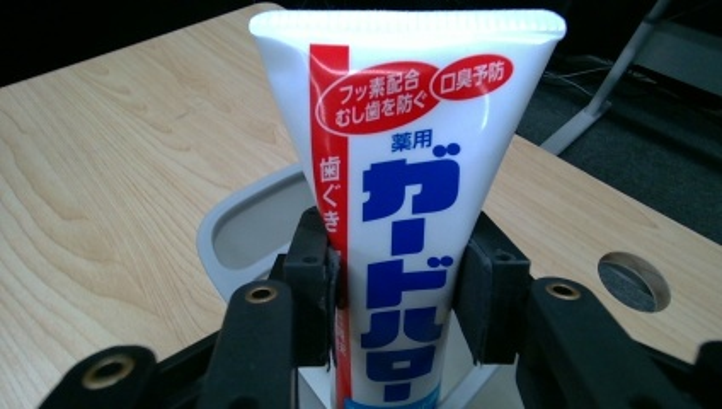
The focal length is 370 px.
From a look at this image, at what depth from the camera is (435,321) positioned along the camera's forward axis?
0.087m

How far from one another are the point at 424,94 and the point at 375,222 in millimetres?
27

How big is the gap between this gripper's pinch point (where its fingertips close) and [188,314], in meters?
0.186

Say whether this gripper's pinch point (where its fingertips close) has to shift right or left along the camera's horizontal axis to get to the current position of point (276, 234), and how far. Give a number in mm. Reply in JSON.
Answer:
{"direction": "left", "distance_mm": 46}

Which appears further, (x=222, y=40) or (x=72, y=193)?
(x=222, y=40)

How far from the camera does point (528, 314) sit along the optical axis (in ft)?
0.221

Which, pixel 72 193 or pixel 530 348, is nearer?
pixel 530 348

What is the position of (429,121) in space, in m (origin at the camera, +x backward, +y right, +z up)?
(-0.065, 0.012, 0.015)

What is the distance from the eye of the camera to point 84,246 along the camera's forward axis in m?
0.266

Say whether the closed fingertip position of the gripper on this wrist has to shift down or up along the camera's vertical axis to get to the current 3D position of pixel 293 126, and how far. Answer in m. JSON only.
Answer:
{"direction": "up", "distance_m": 0.021}

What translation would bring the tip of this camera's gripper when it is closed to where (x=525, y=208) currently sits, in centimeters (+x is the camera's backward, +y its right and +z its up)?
(-19.8, 13.0, 0.3)

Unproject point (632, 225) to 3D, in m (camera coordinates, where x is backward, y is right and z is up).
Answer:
(-0.306, 0.227, -0.018)

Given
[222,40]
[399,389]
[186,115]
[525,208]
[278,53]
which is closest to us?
[278,53]

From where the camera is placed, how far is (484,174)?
0.073m

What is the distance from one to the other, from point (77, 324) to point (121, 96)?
0.799 ft

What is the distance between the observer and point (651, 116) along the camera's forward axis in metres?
1.511

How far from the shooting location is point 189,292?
248 mm

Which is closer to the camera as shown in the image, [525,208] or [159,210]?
[159,210]

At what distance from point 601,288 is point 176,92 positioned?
1.389 feet

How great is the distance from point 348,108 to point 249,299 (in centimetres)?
3.8

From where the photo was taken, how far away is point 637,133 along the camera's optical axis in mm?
1433

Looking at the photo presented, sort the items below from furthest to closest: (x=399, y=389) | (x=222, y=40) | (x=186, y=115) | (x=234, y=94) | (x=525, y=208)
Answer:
(x=222, y=40), (x=234, y=94), (x=186, y=115), (x=525, y=208), (x=399, y=389)

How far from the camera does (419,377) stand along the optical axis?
93 millimetres

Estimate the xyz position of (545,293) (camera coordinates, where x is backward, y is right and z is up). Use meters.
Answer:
(-0.067, 0.034, -0.016)

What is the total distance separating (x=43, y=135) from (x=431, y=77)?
1.339ft

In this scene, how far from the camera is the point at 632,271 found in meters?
0.288

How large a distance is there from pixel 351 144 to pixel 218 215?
105mm
